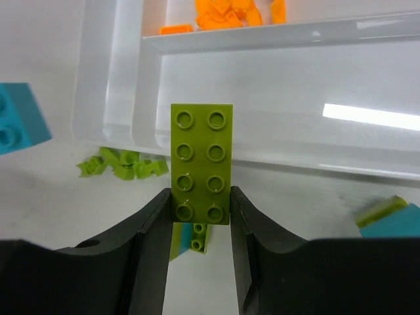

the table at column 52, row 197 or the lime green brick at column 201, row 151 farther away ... table
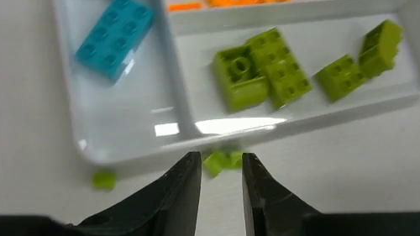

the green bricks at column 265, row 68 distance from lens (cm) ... 27.3
